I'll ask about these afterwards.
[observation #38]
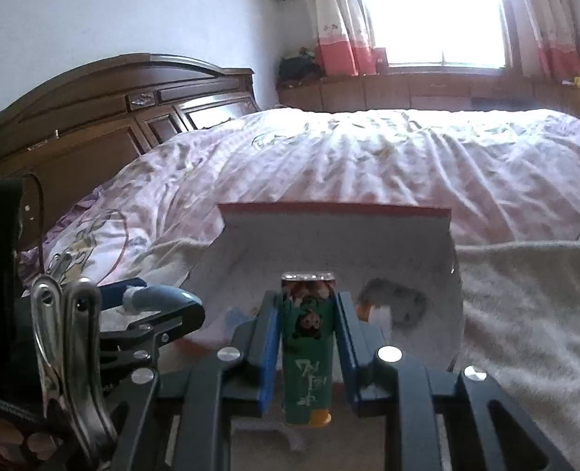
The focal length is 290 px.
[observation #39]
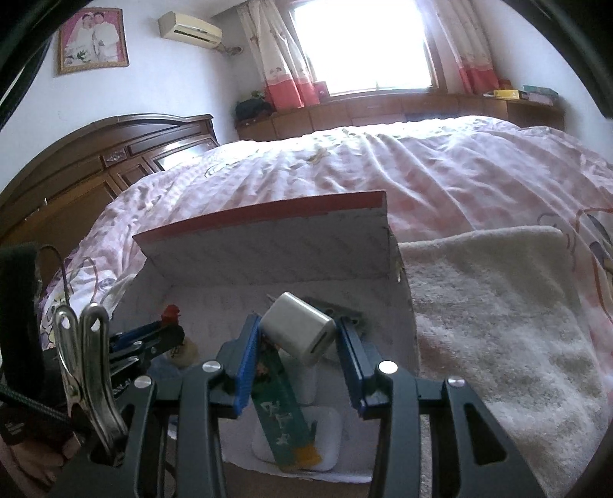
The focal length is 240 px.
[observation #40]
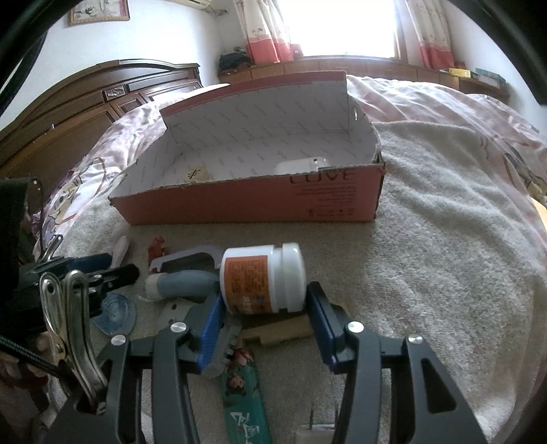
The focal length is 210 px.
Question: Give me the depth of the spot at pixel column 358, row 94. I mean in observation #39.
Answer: Roughly 1.870 meters

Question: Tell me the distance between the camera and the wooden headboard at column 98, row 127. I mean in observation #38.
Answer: Roughly 0.892 meters

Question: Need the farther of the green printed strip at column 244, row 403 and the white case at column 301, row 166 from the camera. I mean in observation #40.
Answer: The white case

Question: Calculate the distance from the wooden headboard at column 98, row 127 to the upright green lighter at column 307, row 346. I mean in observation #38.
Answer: Roughly 1.200 meters

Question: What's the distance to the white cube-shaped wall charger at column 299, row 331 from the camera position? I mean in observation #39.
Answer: Roughly 0.102 meters

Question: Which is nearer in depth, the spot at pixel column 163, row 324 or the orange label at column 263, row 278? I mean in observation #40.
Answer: The orange label at column 263, row 278

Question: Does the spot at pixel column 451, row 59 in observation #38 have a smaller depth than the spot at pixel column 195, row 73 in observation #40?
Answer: No

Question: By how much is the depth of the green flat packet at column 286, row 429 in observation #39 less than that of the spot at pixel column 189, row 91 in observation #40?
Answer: 1.308 meters

